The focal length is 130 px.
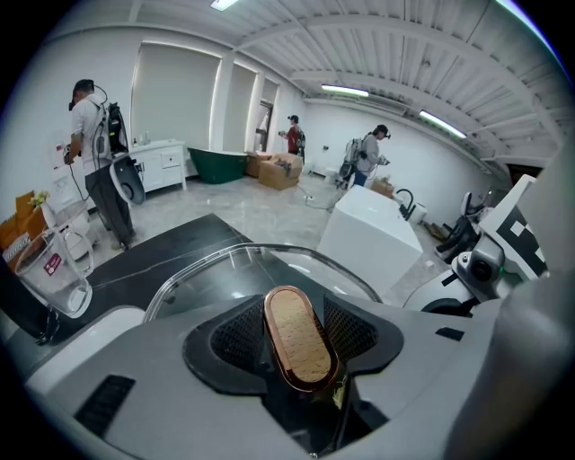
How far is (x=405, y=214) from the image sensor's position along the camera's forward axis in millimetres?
1226

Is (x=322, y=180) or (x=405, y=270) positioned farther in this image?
(x=322, y=180)

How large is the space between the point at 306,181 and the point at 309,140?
186.3 cm

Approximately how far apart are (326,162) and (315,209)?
2972mm

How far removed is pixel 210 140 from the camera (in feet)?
7.608

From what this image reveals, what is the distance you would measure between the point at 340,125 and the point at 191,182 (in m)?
4.394

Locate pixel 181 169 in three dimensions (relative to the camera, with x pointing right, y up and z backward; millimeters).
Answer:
(-1702, 939, -1689)

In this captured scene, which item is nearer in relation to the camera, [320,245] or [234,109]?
[320,245]

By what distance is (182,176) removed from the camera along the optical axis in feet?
5.768

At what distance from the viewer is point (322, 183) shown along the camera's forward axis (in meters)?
3.850

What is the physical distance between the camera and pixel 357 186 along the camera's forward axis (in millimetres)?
1905

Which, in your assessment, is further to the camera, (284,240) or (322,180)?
(322,180)

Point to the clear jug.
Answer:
[54,269]

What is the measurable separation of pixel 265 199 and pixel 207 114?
2.175m

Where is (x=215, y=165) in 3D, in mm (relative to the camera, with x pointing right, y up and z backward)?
(-1285, 1079, -2010)

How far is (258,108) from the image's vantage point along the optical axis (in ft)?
8.593

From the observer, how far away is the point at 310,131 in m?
4.089

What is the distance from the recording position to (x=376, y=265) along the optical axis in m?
0.974
